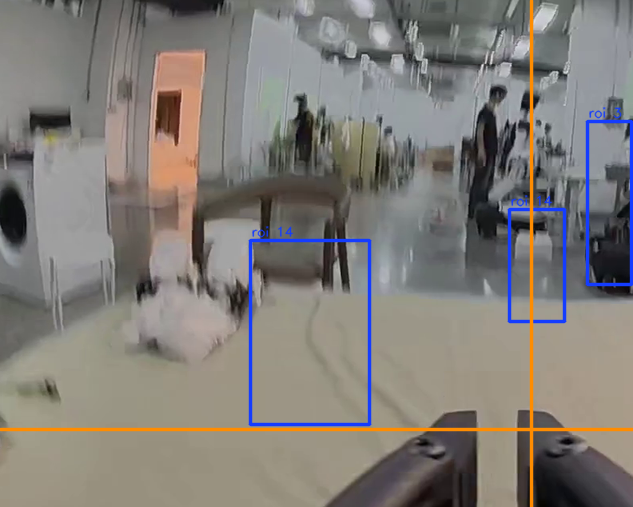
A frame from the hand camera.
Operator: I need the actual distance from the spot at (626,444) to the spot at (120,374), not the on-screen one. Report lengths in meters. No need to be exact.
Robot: 0.88 m
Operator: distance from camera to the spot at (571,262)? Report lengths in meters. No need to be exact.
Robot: 3.32 m
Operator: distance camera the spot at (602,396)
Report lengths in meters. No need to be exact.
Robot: 0.66 m
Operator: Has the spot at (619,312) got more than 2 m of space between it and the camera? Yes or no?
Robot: no
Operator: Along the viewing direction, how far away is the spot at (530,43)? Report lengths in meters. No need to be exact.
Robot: 6.90 m
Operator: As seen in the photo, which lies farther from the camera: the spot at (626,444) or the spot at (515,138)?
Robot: the spot at (515,138)
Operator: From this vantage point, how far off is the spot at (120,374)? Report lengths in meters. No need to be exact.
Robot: 0.83 m
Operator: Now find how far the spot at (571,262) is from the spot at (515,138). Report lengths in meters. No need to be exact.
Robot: 1.40 m
